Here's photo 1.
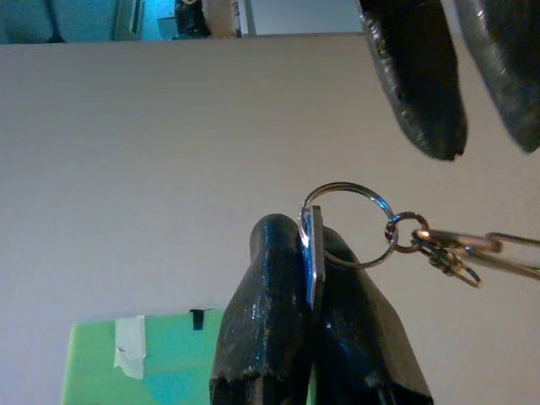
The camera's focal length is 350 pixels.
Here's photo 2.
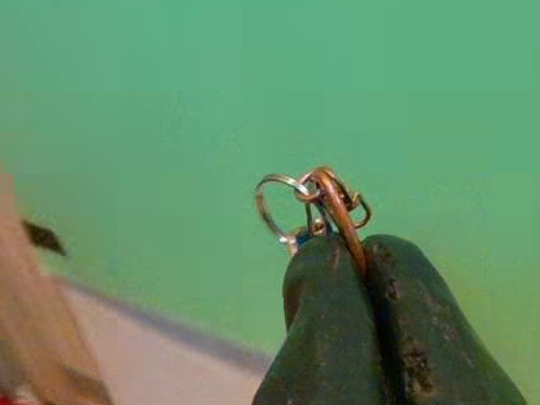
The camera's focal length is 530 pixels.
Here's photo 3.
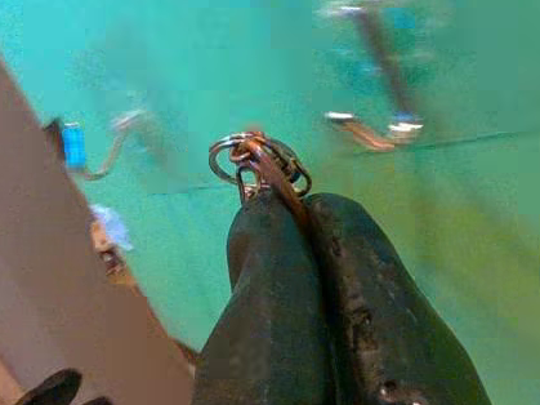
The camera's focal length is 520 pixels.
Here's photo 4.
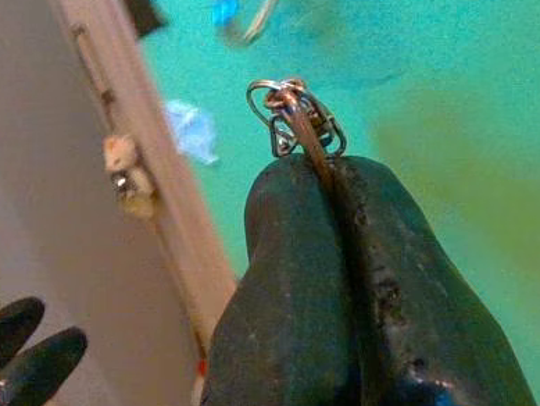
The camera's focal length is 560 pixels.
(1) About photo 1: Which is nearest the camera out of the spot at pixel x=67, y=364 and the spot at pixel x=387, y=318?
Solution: spot at pixel x=387, y=318
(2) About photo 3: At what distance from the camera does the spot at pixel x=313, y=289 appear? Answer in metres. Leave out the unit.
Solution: 0.072
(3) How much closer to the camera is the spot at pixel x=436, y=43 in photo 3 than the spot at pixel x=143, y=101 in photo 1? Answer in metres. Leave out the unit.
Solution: 0.701
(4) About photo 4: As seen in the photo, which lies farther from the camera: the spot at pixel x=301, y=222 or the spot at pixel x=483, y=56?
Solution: spot at pixel x=483, y=56
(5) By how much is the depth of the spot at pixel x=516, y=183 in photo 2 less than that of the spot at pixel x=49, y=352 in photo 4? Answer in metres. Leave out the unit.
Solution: 0.126
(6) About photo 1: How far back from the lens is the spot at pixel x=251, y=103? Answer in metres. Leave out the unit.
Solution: 0.772
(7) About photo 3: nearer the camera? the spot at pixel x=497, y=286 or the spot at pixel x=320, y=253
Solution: spot at pixel x=320, y=253
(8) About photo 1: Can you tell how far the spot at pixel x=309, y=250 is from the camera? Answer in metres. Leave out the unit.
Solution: 0.070
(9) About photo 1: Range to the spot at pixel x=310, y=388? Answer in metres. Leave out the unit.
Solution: 0.061
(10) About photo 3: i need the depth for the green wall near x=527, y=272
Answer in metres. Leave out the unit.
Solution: 0.100
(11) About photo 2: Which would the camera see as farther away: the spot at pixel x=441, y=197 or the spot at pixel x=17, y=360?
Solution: spot at pixel x=17, y=360
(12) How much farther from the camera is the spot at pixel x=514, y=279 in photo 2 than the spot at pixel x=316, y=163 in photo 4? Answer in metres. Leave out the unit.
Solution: 0.051
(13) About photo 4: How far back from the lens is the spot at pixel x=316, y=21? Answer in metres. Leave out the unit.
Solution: 0.131
